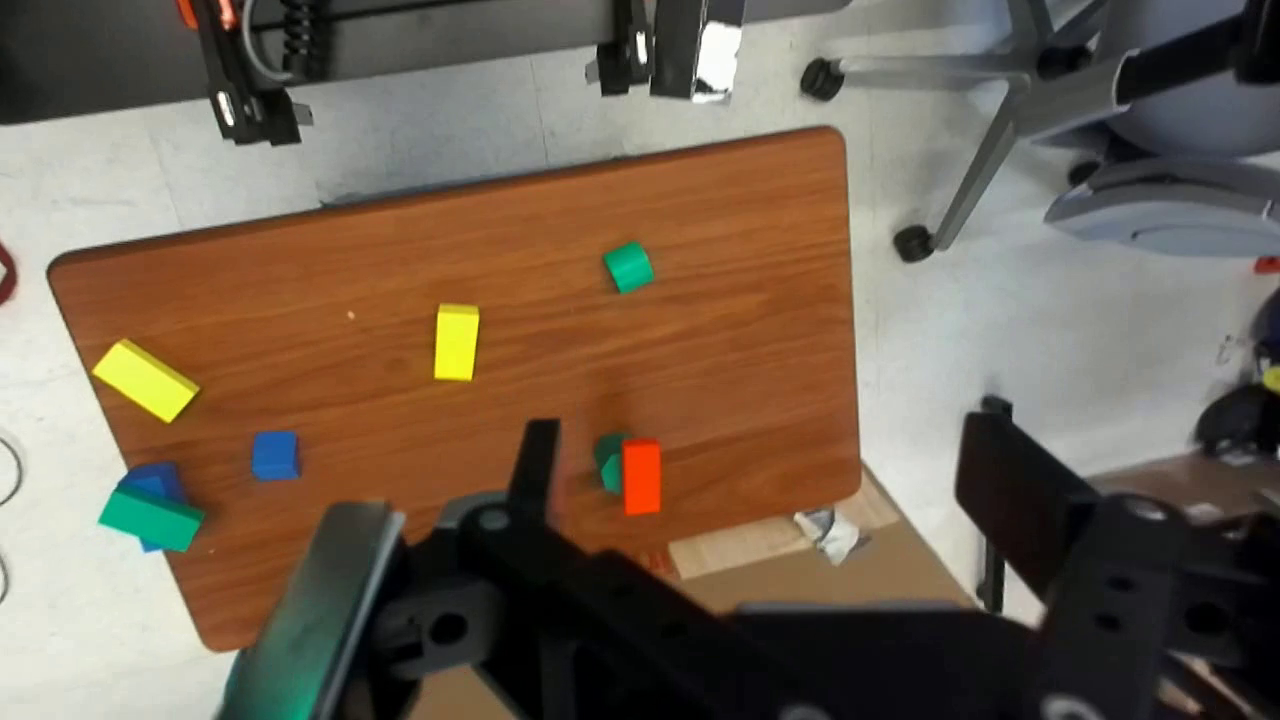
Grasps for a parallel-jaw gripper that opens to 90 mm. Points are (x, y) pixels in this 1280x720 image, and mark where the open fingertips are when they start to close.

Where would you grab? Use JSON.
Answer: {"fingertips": [[598, 279], [656, 250]]}

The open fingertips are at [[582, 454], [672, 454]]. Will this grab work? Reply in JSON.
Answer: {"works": true}

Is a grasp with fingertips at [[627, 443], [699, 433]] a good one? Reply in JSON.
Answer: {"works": false, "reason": "finger_hits_object"}

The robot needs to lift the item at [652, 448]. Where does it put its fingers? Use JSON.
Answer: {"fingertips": [[588, 466], [664, 459]]}

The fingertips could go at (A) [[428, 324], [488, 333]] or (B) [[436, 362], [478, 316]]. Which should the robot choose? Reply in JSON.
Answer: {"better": "A", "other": "too_narrow"}

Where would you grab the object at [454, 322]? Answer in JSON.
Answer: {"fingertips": [[424, 335], [489, 342]]}

